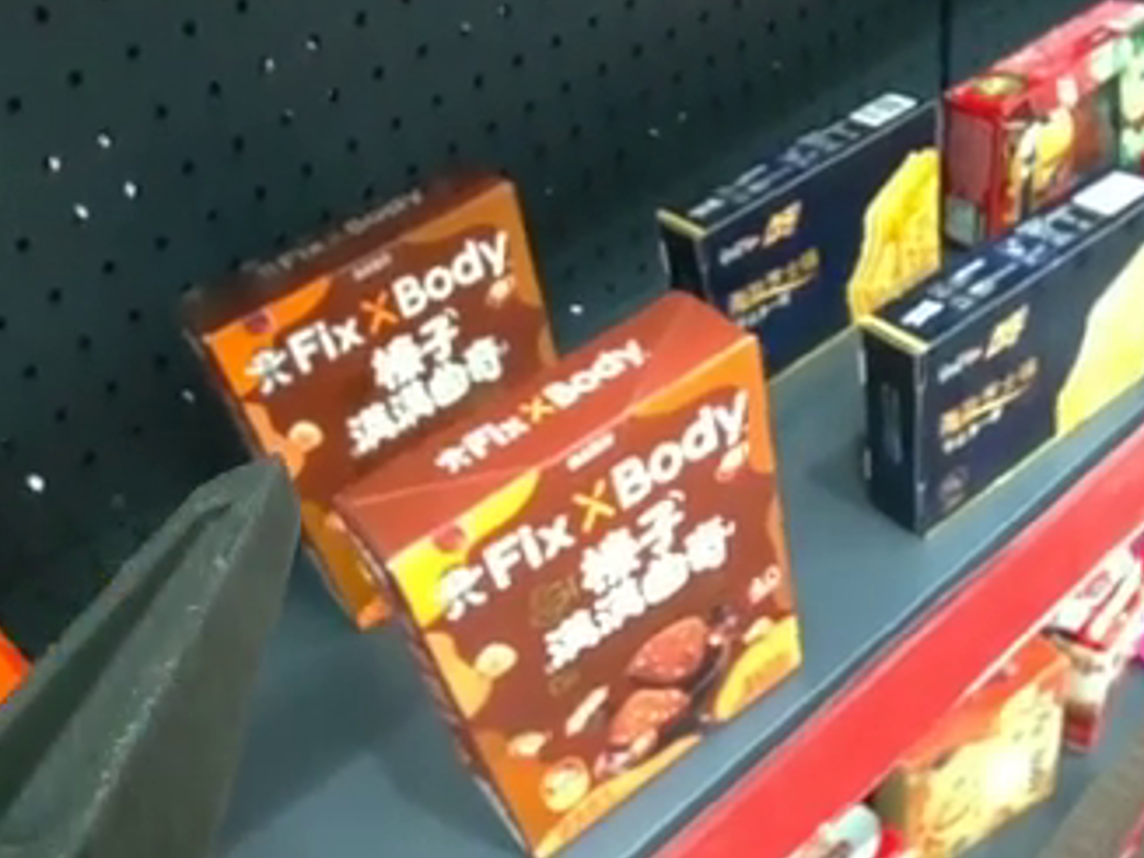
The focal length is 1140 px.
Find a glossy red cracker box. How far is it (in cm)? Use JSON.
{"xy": [568, 530], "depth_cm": 36.2}
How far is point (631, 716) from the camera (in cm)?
43.9
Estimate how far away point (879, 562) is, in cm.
53.5
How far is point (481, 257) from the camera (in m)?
0.485
